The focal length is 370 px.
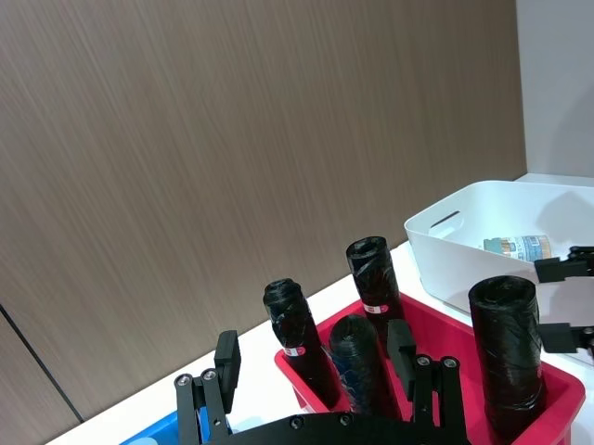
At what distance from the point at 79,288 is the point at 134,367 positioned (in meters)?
0.143

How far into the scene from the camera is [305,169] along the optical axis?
59.9 centimetres

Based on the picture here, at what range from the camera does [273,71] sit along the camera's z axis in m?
0.545

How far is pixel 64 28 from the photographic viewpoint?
16.71 inches

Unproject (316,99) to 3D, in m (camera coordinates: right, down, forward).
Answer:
(0.029, -0.190, 0.584)

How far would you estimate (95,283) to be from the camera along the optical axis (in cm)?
48.7

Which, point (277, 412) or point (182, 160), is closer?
point (277, 412)

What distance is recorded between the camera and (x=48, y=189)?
0.445 m

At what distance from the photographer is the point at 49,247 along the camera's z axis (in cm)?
45.6

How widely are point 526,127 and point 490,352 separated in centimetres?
71.5

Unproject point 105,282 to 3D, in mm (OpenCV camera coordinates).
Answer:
(-262, 87, 492)

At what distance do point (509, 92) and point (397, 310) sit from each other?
0.619 metres

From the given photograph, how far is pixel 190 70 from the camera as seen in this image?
0.494 metres

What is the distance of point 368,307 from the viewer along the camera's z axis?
0.413 m

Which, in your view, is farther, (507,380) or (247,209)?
(247,209)

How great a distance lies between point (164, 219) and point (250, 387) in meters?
0.258

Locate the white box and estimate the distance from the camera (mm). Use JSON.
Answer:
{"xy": [445, 243], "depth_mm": 456}

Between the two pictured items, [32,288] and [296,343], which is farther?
[32,288]
